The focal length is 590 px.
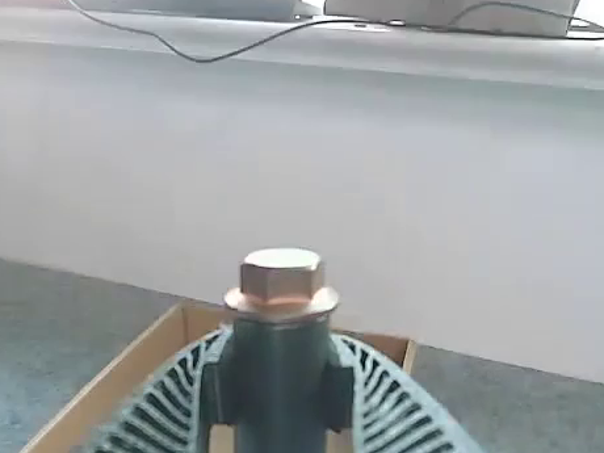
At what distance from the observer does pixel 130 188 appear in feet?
1.94

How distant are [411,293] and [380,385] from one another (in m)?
0.42

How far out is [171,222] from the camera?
23.16 inches

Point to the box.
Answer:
(92, 422)

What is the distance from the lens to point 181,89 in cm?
53.1

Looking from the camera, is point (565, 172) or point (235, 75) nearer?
point (565, 172)

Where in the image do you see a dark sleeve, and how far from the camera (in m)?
[280,405], 0.108 m

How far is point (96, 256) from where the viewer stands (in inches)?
25.23

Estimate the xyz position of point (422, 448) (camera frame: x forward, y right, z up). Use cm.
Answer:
(8.9, 1.8, -3.4)

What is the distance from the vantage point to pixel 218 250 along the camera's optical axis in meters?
0.58

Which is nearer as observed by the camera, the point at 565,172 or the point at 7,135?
the point at 565,172

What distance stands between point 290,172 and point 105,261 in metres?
0.24

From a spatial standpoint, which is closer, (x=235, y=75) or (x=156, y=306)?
(x=235, y=75)

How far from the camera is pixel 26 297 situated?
2.075 feet

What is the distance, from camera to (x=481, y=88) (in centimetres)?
43.3

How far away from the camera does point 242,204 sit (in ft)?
1.80

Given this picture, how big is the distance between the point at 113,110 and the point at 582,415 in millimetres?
479

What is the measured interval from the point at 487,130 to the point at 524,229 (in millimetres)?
85

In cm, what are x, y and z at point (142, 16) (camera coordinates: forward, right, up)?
(47.8, -12.3, 16.3)
